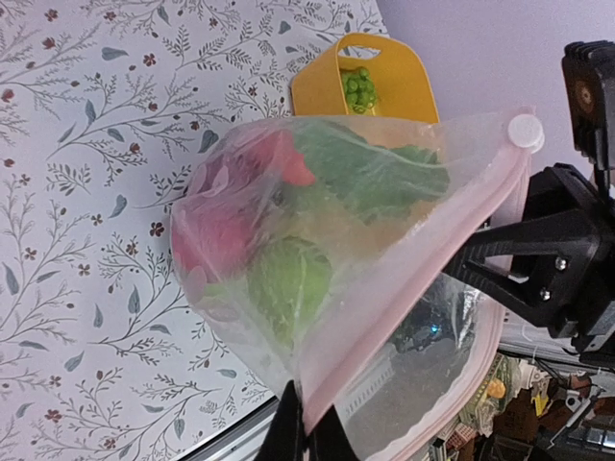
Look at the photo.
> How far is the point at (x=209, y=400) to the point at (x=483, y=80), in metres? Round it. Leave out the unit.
0.72
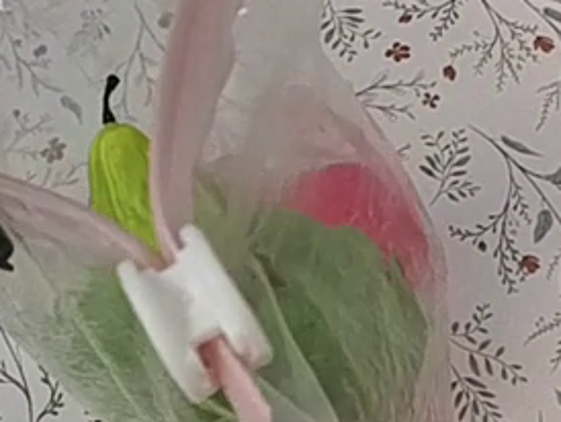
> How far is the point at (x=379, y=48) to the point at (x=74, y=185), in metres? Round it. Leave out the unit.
0.23
